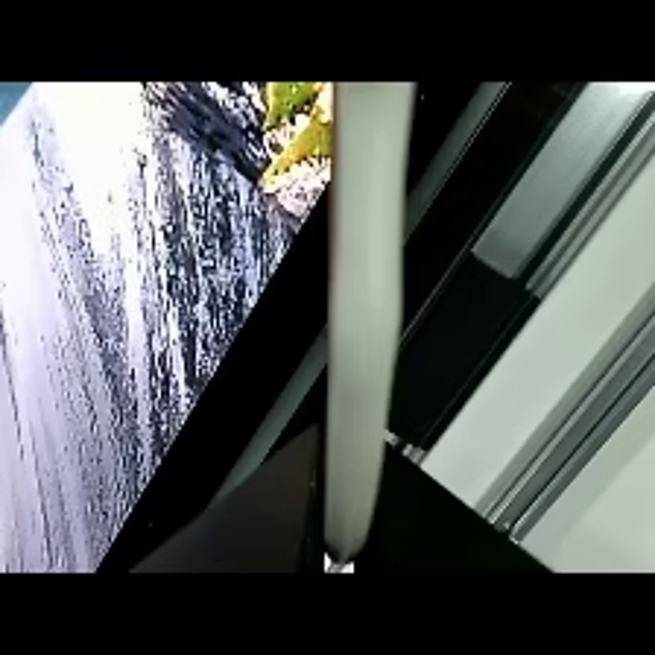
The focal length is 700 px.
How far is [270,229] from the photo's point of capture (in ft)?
1.157

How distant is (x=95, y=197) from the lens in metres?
0.358

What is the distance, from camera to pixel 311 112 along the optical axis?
333 millimetres

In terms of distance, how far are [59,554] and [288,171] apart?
27.4 centimetres

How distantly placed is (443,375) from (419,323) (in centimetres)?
2.9

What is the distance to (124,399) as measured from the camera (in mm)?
393

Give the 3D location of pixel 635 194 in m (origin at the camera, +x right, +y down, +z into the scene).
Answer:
(0.149, -0.065, 0.319)

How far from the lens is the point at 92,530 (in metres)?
0.423

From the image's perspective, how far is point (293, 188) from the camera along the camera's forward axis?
1.131 ft

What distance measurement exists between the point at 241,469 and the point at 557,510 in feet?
0.564

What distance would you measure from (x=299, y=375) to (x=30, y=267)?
15.5cm

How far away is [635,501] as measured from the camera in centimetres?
36.3

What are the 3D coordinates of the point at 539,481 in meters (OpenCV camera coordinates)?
(0.120, 0.076, 0.365)

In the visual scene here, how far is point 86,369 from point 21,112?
13.8 cm

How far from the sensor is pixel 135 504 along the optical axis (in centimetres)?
41.2

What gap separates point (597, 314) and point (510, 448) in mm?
81

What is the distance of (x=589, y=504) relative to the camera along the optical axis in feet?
1.202

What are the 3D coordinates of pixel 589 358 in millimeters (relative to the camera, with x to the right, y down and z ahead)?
(137, 11, 344)
